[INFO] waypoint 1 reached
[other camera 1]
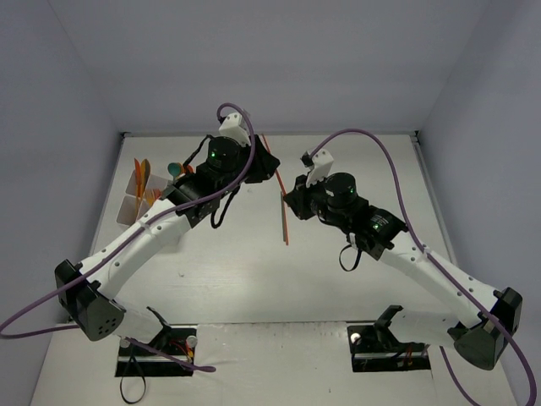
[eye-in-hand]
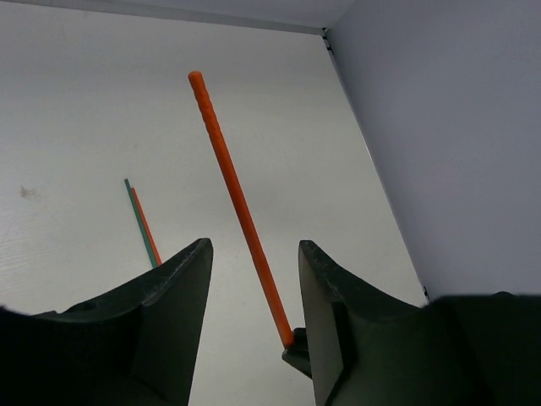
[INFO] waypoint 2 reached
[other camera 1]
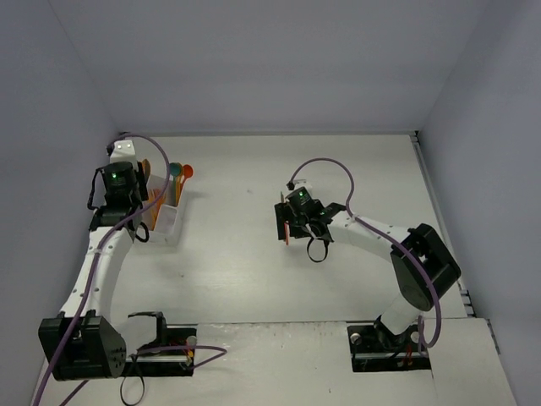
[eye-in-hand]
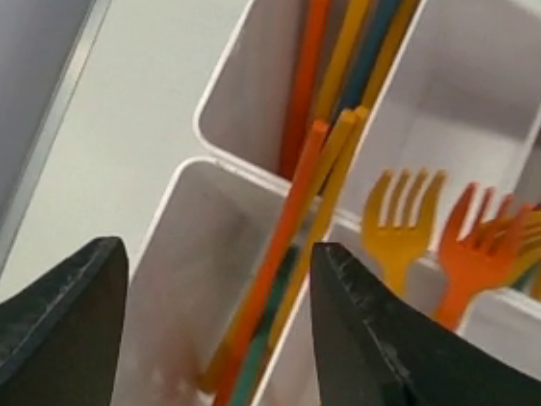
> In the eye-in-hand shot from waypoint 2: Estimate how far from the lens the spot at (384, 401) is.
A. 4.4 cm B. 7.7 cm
B. 7.7 cm
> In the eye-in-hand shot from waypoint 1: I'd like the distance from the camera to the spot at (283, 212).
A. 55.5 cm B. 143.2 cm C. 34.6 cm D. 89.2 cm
A. 55.5 cm
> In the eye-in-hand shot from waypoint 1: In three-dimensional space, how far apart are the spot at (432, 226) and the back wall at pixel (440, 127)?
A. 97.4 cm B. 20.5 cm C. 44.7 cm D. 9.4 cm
B. 20.5 cm
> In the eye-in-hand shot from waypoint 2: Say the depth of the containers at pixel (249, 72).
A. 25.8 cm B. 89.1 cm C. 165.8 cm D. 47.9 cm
A. 25.8 cm
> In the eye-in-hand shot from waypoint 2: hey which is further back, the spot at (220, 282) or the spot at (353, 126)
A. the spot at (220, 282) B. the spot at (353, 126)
A. the spot at (220, 282)
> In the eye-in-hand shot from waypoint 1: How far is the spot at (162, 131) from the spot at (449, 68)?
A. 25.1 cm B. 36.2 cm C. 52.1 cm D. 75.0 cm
C. 52.1 cm
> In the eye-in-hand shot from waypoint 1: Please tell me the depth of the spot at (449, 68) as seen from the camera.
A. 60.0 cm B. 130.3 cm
A. 60.0 cm
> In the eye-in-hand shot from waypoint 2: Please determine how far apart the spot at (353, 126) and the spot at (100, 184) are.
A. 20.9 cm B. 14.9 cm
A. 20.9 cm
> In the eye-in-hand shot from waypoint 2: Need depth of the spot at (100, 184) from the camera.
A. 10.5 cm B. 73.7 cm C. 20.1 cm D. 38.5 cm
D. 38.5 cm
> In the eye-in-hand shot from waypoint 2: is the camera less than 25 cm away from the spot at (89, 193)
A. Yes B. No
B. No
